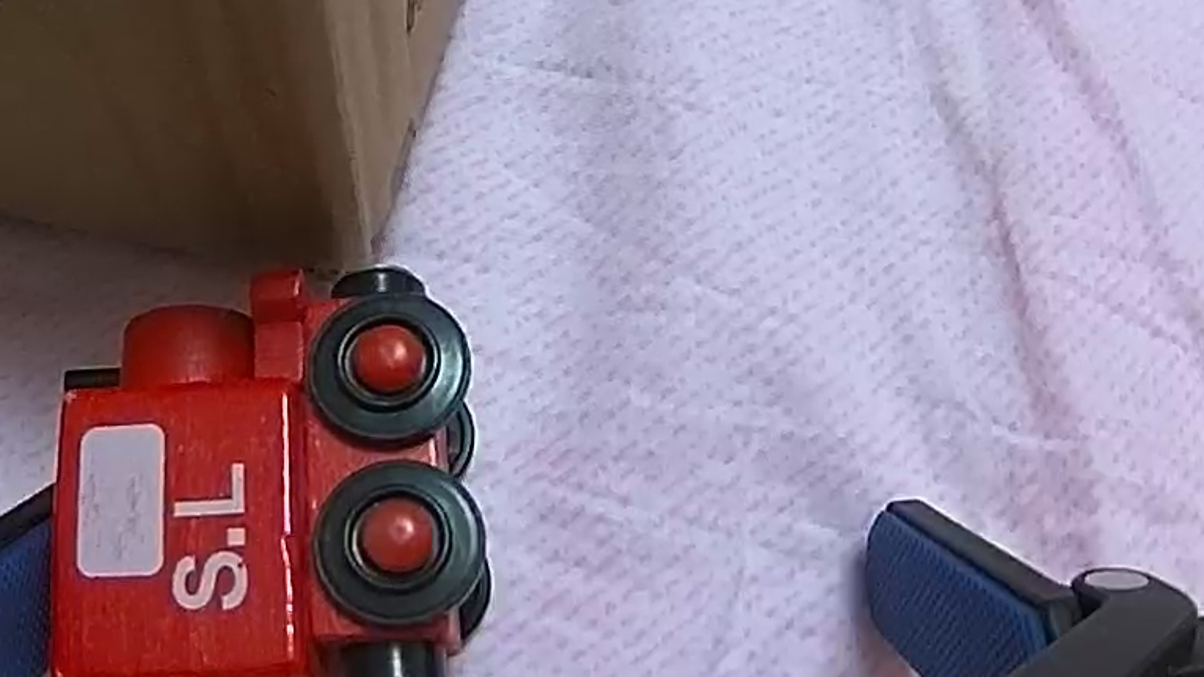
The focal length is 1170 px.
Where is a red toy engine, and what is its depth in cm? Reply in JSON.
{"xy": [266, 520], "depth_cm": 12.1}
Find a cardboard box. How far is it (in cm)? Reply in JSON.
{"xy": [40, 24], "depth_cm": 11.9}
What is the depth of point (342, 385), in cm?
12.4
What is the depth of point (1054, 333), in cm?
16.2
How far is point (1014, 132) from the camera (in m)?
0.181
